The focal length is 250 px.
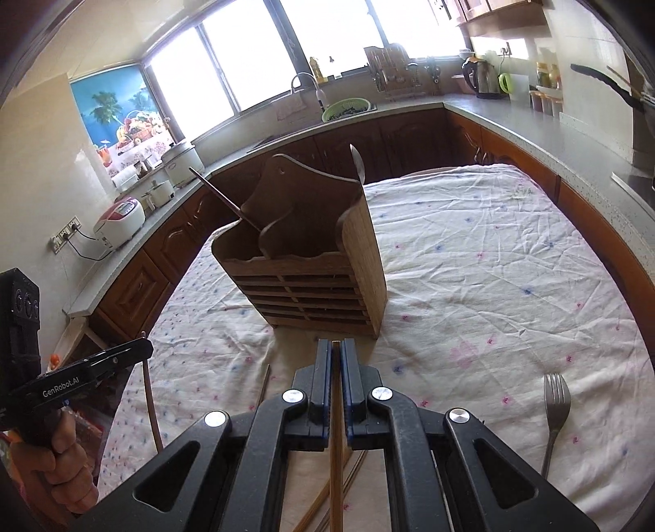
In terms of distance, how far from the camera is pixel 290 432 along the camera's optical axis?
0.206 ft

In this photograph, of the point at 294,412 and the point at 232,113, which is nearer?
the point at 294,412

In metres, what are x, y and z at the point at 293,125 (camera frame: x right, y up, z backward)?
(-0.290, 1.152, -1.596)

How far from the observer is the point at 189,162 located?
1.403m

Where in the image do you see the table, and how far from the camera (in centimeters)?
(491, 262), 26.9 centimeters

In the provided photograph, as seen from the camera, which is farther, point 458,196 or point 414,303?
point 458,196

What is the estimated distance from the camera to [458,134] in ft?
2.982

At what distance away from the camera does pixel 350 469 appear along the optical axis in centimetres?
16.9

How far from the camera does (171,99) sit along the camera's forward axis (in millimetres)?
1544

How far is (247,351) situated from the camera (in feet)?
0.978

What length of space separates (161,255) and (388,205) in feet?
3.615

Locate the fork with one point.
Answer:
(555, 413)

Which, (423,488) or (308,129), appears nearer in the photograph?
(423,488)

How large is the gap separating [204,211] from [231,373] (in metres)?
1.334

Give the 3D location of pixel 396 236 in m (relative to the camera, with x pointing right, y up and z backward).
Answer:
(0.094, 0.066, -0.364)

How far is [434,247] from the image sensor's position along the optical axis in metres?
0.322

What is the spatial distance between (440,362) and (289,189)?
0.218 m

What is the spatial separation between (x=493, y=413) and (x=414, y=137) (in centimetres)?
129.5

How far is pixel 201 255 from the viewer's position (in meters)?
0.570
